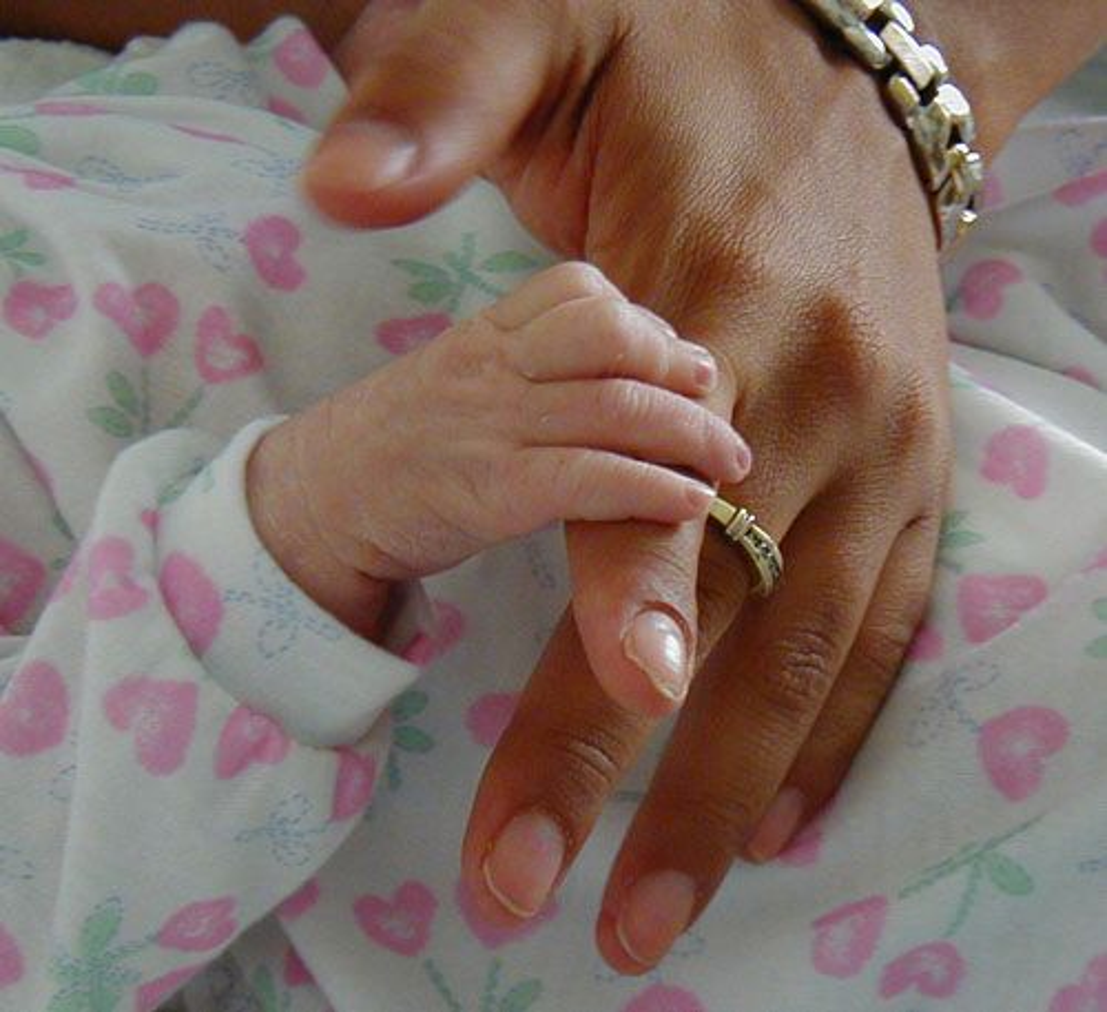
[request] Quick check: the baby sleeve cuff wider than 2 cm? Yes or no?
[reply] Yes
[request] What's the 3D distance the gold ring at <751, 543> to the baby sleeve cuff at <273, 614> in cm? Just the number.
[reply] 7.8
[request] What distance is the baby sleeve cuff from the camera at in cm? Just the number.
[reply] 42.9
